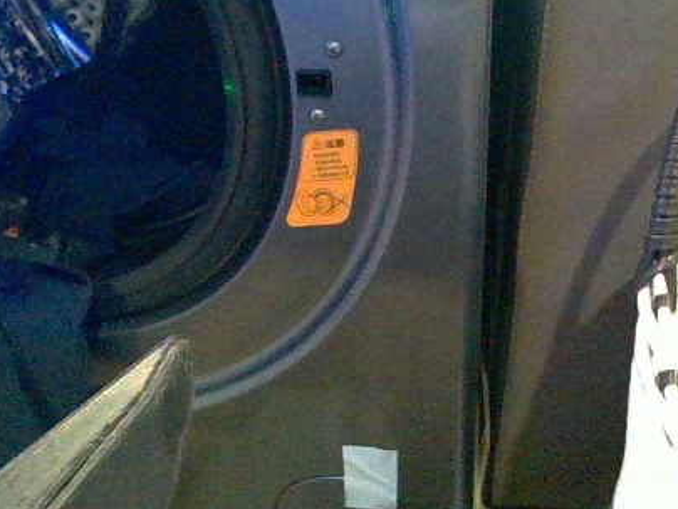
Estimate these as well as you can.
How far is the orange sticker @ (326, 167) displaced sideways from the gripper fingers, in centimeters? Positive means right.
-4.7
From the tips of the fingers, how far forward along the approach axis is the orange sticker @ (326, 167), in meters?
0.250
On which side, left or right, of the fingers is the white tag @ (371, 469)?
left
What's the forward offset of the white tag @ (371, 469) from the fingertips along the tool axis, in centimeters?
25.6
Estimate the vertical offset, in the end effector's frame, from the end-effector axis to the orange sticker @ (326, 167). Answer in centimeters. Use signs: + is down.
10.1
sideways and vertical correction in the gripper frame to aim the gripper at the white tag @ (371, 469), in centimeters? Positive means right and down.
(-2.8, 36.0)
